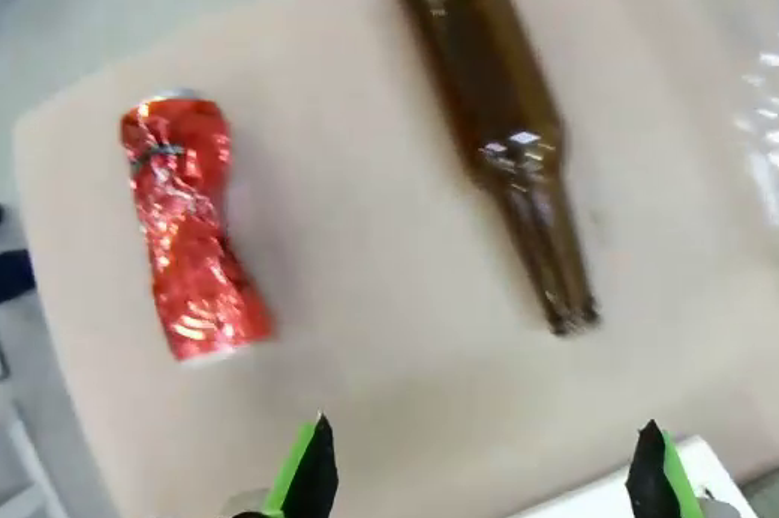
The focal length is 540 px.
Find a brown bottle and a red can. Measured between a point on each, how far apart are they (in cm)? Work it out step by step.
Brown bottle: at (508, 136), depth ≈ 22.9 cm
Red can: at (189, 234), depth ≈ 23.0 cm
Offset in the image plane ≈ 15.1 cm
Depth offset = 23.0 - 22.9 = 0.1 cm
Straight-line distance = sqrt(offset in the image plane^2 + depth offset^2) = sqrt(15.1^2 + 0.1^2) = 15.1 cm
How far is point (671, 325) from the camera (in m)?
0.29
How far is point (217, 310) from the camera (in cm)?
23.2
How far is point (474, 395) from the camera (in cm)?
28.5
